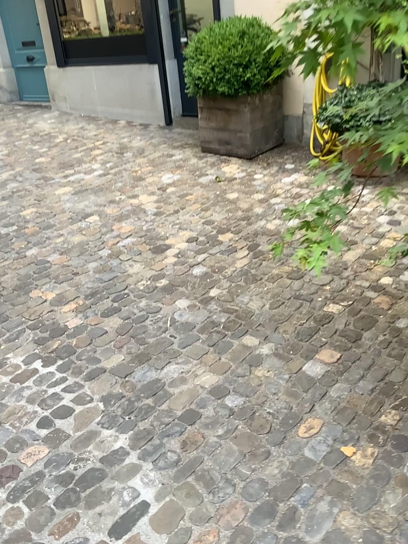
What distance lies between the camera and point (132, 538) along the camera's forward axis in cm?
168

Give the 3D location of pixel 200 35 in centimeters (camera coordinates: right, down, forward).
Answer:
(-3, -205, 482)

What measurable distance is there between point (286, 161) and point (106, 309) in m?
2.63

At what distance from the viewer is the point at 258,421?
2.09 metres

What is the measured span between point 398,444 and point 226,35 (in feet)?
12.6

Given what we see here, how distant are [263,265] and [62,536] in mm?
1882

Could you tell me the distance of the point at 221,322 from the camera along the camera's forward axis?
269cm

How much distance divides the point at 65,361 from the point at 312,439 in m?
1.16

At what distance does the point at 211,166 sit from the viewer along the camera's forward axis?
4929 millimetres

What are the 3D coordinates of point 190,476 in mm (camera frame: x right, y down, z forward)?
(-46, 691, 1874)

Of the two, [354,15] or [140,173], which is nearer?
[354,15]

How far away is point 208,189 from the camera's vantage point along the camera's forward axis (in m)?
4.40

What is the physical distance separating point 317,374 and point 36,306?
5.03 feet

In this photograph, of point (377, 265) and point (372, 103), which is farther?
point (377, 265)

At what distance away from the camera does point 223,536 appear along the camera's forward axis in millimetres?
1668

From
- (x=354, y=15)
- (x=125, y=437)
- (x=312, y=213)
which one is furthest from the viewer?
(x=125, y=437)

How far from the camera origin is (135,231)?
3.77 meters

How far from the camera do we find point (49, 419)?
2175 millimetres

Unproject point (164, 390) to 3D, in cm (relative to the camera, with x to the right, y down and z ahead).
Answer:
(-16, 49, 230)

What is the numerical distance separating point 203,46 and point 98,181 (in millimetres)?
1455

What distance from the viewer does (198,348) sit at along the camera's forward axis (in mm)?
2524

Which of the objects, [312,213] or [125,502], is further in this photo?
[125,502]

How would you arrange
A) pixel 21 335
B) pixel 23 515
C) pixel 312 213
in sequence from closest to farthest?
pixel 312 213 < pixel 23 515 < pixel 21 335
